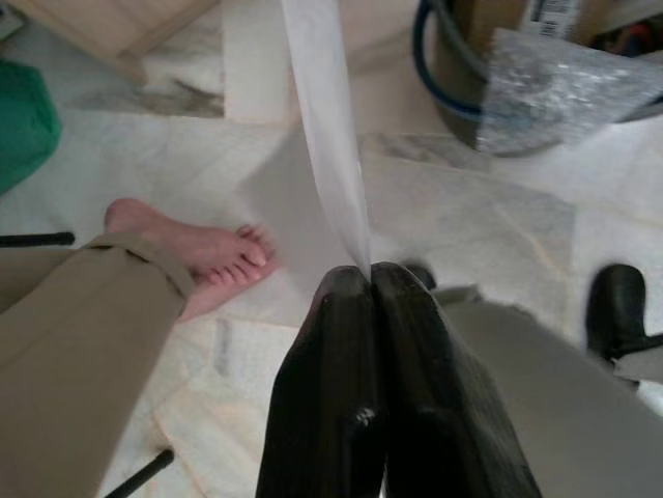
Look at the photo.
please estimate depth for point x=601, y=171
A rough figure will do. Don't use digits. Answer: Fifty-nine centimetres
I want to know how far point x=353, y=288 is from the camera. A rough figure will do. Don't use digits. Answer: Eight centimetres
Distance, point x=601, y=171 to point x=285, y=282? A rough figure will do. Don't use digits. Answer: Forty-nine centimetres
